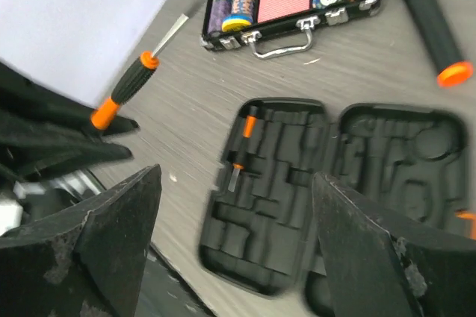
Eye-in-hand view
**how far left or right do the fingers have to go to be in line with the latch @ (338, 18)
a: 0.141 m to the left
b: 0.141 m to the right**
b

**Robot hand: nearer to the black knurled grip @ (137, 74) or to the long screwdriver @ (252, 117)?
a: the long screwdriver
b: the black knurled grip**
b

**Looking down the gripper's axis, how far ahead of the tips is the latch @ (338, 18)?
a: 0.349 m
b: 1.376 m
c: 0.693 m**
a

